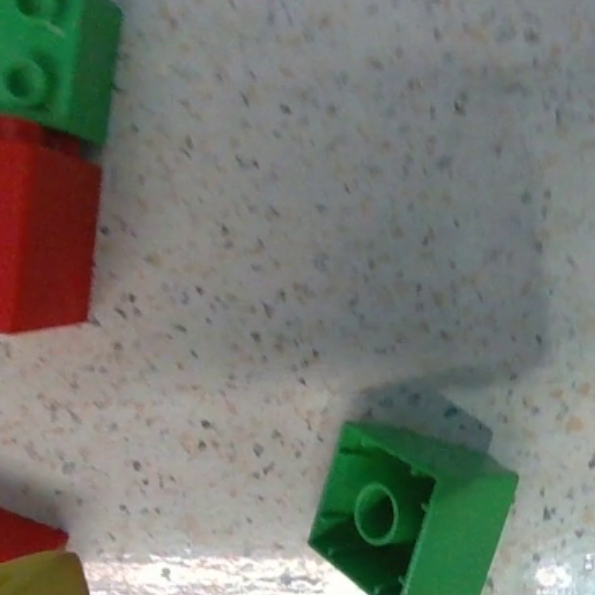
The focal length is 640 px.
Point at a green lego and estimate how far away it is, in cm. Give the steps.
Position in the image: (413, 514)
Edges: (322, 495), (494, 552)
Size in pixels = √((494 - 322)² + (552 - 495)²) = 181 px
Physical size ≈ 4.1 cm
Depth = focal length × physical size / size in pixels = 640 × 4.1 / 181 = 14.5 cm
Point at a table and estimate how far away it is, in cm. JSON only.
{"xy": [325, 195], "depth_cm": 15.0}
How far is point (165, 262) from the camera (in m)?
0.154
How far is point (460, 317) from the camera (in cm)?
15.1
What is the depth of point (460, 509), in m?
0.130
